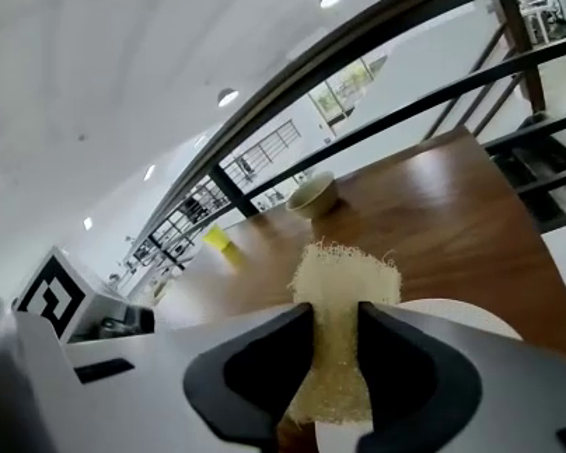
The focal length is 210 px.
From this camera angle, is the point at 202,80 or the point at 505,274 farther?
the point at 202,80

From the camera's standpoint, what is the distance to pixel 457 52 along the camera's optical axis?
3.237ft

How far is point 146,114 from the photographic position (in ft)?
13.393

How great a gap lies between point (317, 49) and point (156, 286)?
1618mm

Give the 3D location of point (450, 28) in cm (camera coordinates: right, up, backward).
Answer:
(126.5, 159.3, -91.1)

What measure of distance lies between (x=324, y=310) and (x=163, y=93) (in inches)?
218.83

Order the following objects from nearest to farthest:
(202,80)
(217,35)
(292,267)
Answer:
1. (292,267)
2. (217,35)
3. (202,80)

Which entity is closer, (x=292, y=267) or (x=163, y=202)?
(x=292, y=267)

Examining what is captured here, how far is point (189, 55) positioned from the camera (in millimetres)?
3574

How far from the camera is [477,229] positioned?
0.510 feet

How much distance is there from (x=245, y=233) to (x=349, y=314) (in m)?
0.569

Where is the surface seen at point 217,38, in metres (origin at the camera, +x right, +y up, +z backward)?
(-1.571, 3.747, -3.452)

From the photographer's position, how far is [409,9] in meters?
0.232

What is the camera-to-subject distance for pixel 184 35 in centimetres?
303.6

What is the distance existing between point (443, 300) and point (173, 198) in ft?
3.863

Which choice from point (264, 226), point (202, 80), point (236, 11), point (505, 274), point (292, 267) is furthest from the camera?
point (202, 80)

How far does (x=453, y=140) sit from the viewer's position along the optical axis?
0.898 ft

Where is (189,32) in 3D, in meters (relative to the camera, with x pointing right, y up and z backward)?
(-1.979, 3.469, -3.027)

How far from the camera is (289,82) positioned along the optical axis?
0.451 m

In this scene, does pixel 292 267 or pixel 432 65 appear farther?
pixel 432 65

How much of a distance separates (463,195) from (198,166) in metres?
0.845

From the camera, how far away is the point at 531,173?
33.15 inches

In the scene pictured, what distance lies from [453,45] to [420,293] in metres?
2.092
